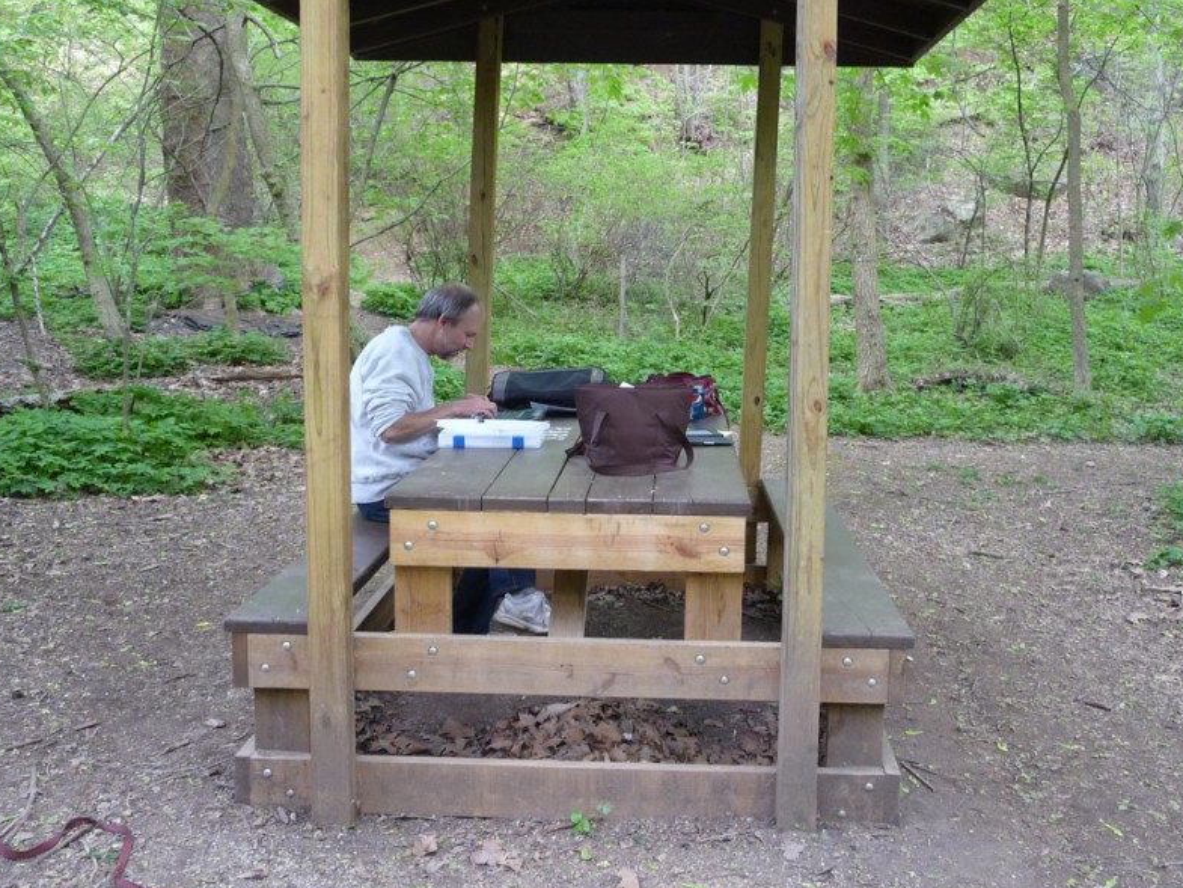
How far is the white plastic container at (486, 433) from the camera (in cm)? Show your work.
Edge pixels: (437, 433), (548, 434)
Actual size ~ 40.1 cm
Size in pixels = sqrt((548 - 437)**2 + (434 - 433)**2) = 111 px
Focal length ~ 1120 px
Depth = focal length * actual size / size in pixels = 1120 * 40.1 / 111 = 404.6 cm
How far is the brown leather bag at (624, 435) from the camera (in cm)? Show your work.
Edge pixels: (569, 450), (693, 449)
Actual size ~ 39.4 cm
Size in pixels = sqrt((693 - 569)**2 + (450 - 449)**2) = 124 px
Depth = focal length * actual size / size in pixels = 1120 * 39.4 / 124 = 355.9 cm
